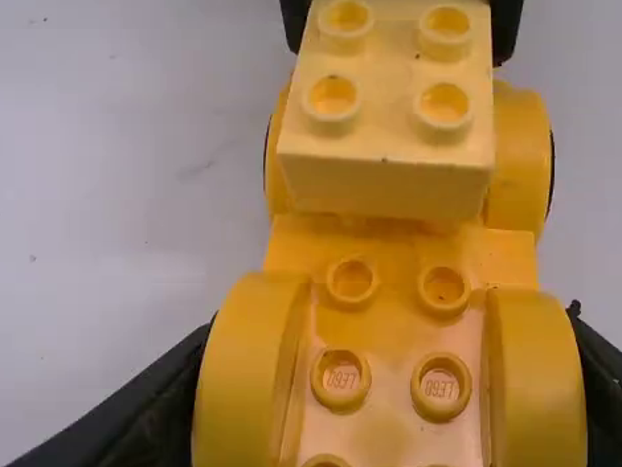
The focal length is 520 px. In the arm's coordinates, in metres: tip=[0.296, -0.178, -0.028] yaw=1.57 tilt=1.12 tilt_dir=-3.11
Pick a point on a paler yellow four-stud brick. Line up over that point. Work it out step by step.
Paler yellow four-stud brick: pixel (388, 188)
Where the gripper would land: (388, 348)
Error right in the picture: about 0.002 m
Error up in the picture: about 0.016 m
Picture right, in the arm's axes = (cos(yaw), sin(yaw)) = (cos(1.57), sin(1.57)) = (0.001, 1.000)
Picture up, in the arm's axes = (-sin(yaw), cos(yaw)) = (-1.000, 0.001)
Move = error right * picture right + error up * picture up = 0.002 * (0.001, 1.000) + 0.016 * (-1.000, 0.001) = (-0.016, 0.002) m
Goal = tip + move = (0.296, -0.178) + (-0.016, 0.002) = (0.280, -0.176) m
Distance to move = sqrt((-0.016)^2 + 0.002^2) = 0.016 m
Lined up already (within 0.02 m)? 0.016 < 0.02, so yes
